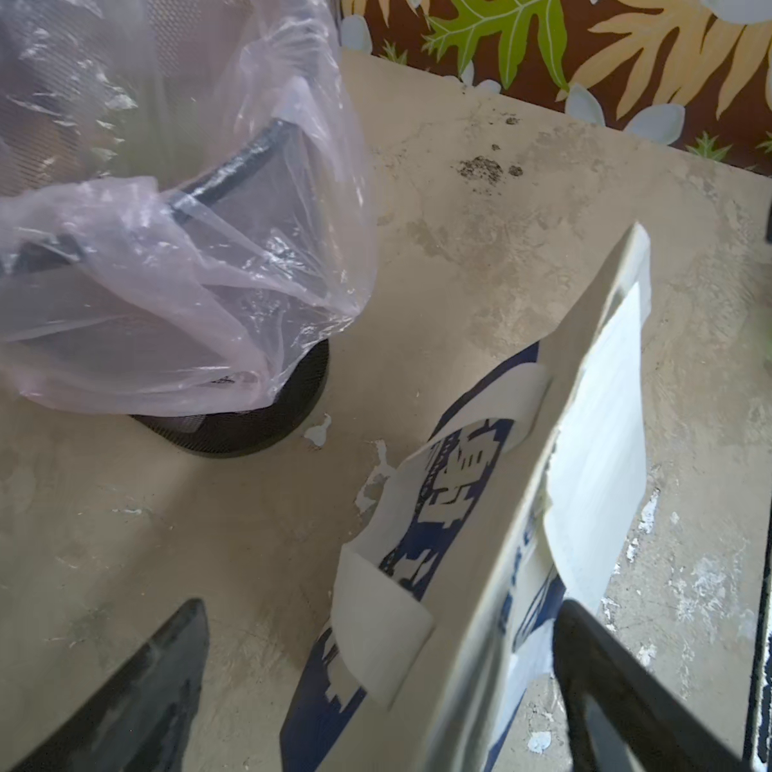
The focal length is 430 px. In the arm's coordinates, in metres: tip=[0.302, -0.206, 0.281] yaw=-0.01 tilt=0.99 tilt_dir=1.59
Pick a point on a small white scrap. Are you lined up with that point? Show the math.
Small white scrap: at (316, 432)
Spot straight below the gripper: (393, 640)
Error right in the picture ≈ -0.069 m
Error up in the picture ≈ 0.159 m
Picture right, in the arm's axes = (cos(yaw), sin(yaw)) = (cos(-0.01), sin(-0.01)) = (1.000, -0.010)
Picture up, in the arm's axes = (-sin(yaw), cos(yaw)) = (0.010, 1.000)
Move = error right × picture right + error up × picture up = -0.069 × (1.000, -0.010) + 0.159 × (0.010, 1.000) = (-0.067, 0.160) m
New position = tip + move = (0.302, -0.206) + (-0.067, 0.160) = (0.235, -0.046) m
Length of the move = √((-0.067)² + 0.160²) = 0.173 m
Lined up (within 0.02 m)? 0.173 ≥ 0.02, so no
